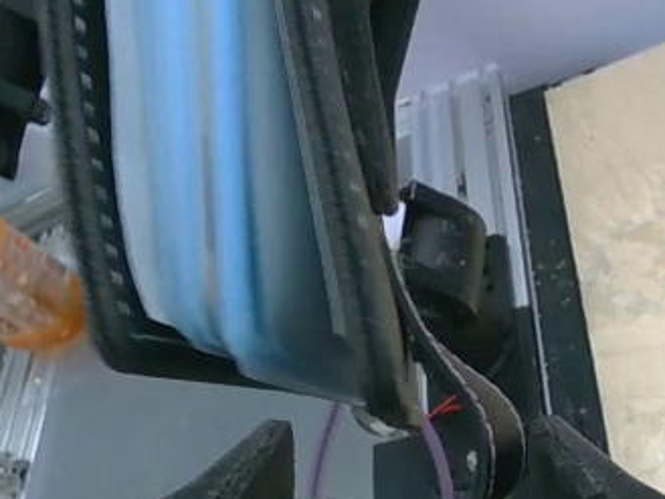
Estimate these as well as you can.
**If you stretched a string from the surface at (510, 17) straight to the surface at (374, 316), how long would it be?**
25.9 in.

**Is the surface at (577, 378) more in the foreground than the surface at (510, 17)? (yes/no)**
Yes.

**distance camera the surface at (374, 316)**
3.0 in.

**camera to the surface at (552, 364) distance pls**
21.0 in.

**Is it the surface at (647, 11) or the surface at (27, 386) that's farther from the camera?**
The surface at (27, 386).

**Depth of the surface at (528, 217) from the viewer?**
24.9 in.

